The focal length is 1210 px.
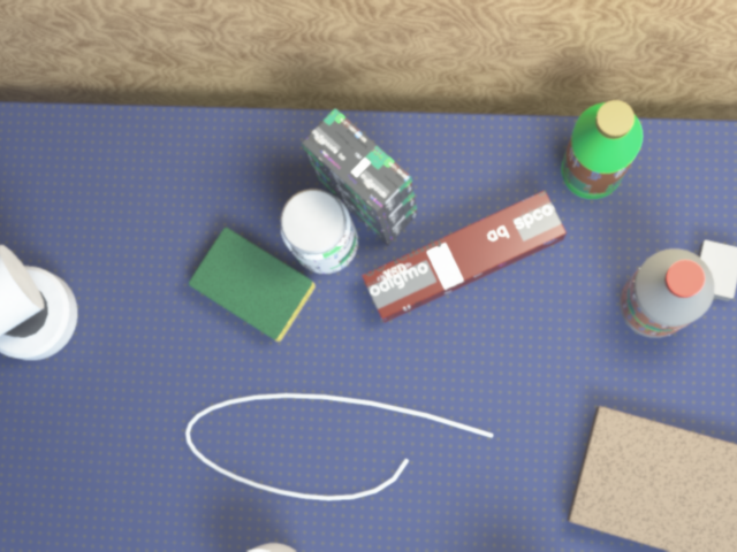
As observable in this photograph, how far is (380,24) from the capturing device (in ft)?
3.475

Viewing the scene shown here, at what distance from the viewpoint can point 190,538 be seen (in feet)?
3.842

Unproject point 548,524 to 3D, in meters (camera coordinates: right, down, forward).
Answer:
(0.169, 0.234, 1.149)

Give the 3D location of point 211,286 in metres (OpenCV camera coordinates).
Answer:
(-0.153, 0.011, 1.180)

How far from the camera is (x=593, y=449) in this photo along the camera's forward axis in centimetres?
112.7

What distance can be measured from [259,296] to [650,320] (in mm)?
367

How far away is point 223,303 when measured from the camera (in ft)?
3.861

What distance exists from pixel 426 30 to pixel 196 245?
325 millimetres

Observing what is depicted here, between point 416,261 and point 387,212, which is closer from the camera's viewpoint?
point 387,212

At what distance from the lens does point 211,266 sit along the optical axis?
3.882 ft

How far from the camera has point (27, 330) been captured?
3.776ft

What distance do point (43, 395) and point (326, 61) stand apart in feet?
1.425

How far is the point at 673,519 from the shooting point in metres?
1.113

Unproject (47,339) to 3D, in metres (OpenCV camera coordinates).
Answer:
(-0.313, 0.062, 1.175)

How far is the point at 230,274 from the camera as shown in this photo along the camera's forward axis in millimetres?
1181

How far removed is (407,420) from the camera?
117.3 centimetres

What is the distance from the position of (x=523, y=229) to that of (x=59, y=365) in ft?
1.569

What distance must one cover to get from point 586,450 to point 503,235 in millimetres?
215

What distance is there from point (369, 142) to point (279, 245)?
20.7 centimetres
